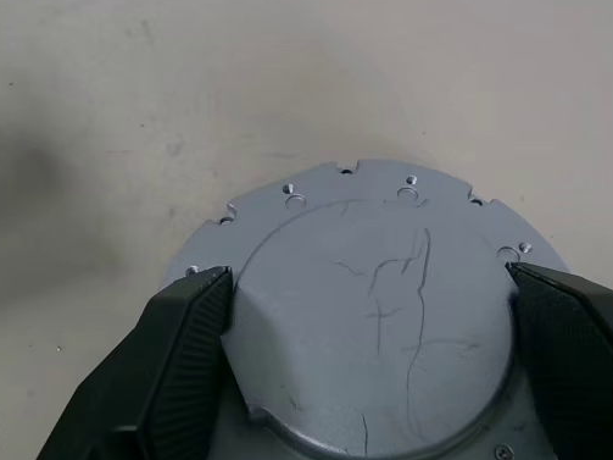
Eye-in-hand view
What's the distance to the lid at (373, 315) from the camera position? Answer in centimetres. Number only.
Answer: 9.0
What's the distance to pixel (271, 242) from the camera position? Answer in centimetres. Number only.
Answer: 10.2
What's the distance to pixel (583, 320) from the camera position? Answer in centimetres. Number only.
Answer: 7.1
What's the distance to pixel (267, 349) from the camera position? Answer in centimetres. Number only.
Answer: 8.7
